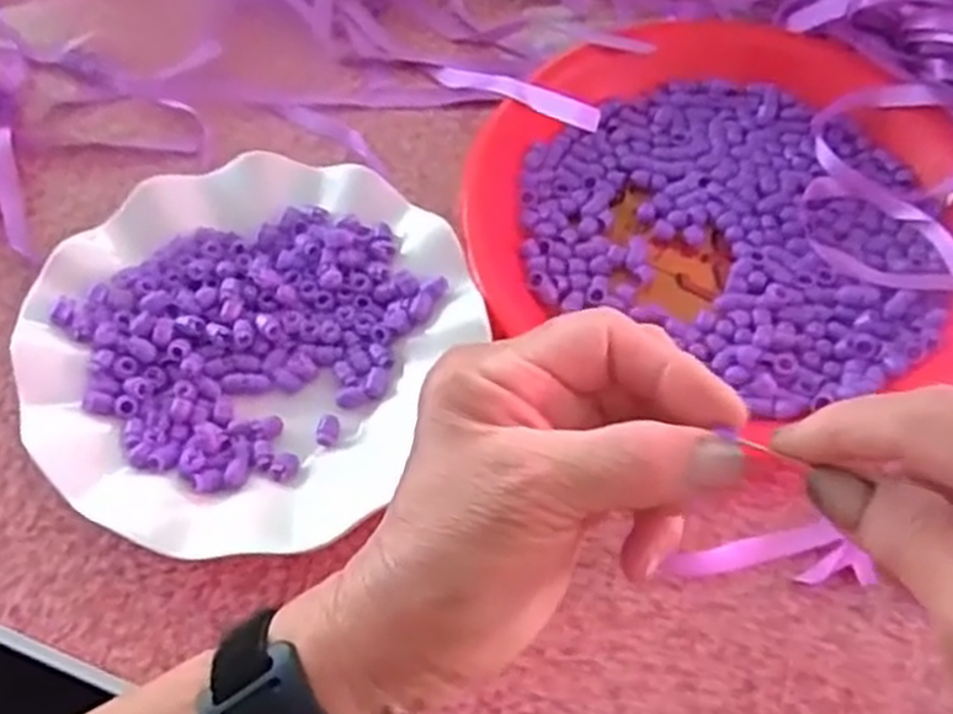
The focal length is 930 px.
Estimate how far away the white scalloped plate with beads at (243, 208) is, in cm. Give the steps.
Edges: (9, 339), (488, 336)
Actual span ≈ 19.8 cm
Apparent span = √((488 − 9)² + (339 − 336)²) = 479 px
Distance from the camera = focal length × actual span / apparent span = 930 × 19.8 / 479 = 38.4 cm
